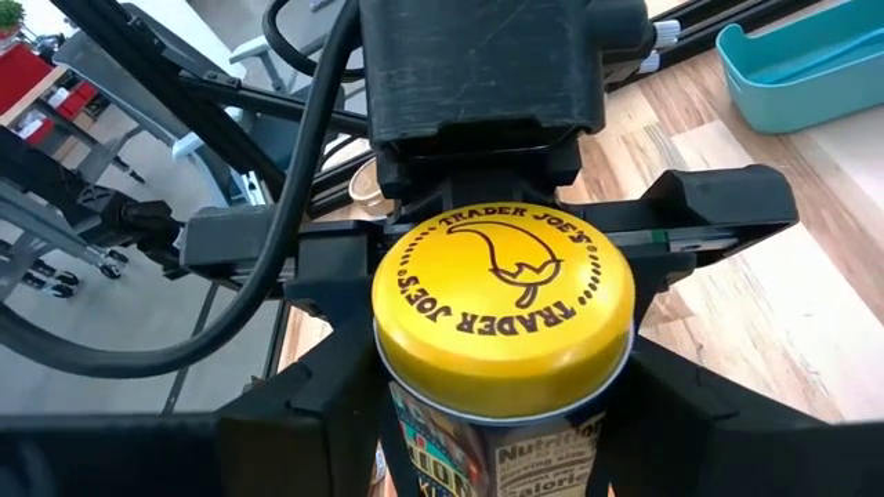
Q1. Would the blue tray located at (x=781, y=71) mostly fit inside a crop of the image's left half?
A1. no

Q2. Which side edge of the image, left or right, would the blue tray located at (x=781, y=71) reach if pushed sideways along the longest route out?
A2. left

